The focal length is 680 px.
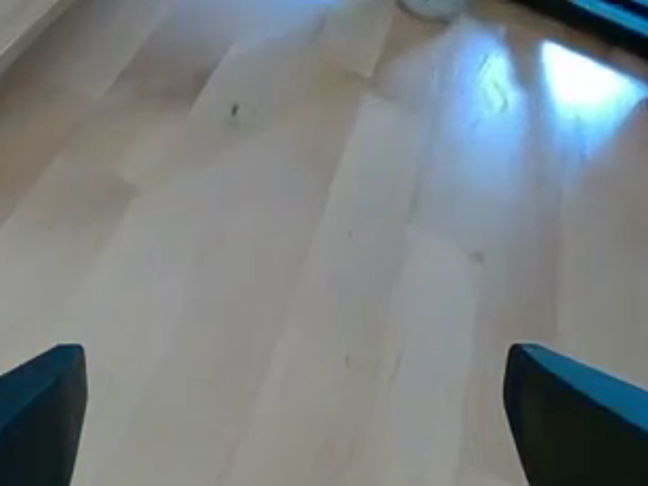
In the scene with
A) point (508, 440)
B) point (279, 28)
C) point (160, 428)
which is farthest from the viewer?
point (279, 28)

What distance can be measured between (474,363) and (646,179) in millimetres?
236

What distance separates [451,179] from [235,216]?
14.8 cm

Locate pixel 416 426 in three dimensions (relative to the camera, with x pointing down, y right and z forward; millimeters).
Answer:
(83, 41, 314)

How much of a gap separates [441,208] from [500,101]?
13.3cm

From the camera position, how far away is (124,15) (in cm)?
42.3

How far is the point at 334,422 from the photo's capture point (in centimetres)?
30.0

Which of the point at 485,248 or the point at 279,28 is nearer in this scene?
the point at 485,248

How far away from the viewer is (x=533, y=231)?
426mm

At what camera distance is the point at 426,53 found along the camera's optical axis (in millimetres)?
509

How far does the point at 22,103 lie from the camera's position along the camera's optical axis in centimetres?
34.9

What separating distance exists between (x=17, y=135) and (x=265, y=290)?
0.152m

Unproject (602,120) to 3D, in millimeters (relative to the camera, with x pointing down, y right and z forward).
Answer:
(-90, 201, 531)

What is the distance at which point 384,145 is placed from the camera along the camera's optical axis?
0.429 metres

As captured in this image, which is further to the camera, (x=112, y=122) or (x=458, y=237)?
(x=458, y=237)

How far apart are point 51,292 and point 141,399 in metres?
0.064

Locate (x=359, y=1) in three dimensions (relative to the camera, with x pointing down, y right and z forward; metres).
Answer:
(-0.183, 0.025, 0.525)

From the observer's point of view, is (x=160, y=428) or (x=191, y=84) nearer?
(x=160, y=428)

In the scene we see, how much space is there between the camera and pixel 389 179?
41.2 centimetres

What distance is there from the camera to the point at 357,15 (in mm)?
511

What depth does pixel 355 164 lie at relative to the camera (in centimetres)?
41.0

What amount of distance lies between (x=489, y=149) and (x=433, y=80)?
67 millimetres

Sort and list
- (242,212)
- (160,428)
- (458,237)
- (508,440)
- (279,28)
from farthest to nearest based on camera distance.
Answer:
(279,28)
(458,237)
(242,212)
(508,440)
(160,428)
